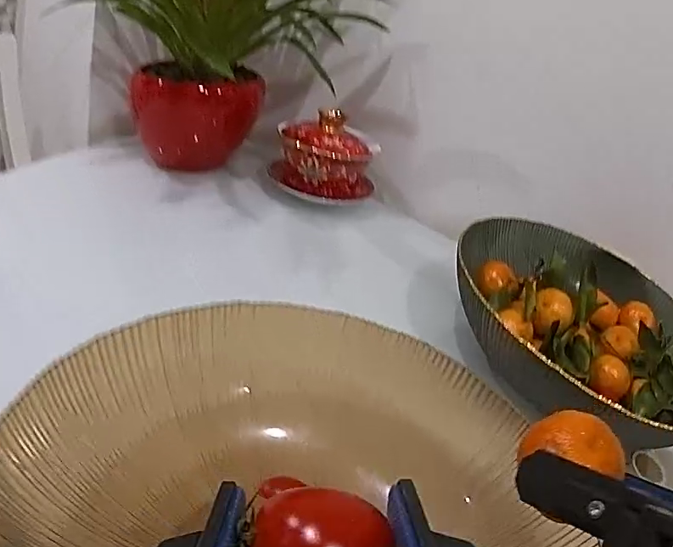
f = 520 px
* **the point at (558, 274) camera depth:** 0.397 m
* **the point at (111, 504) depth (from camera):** 0.213 m
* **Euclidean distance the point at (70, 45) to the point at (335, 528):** 0.675 m
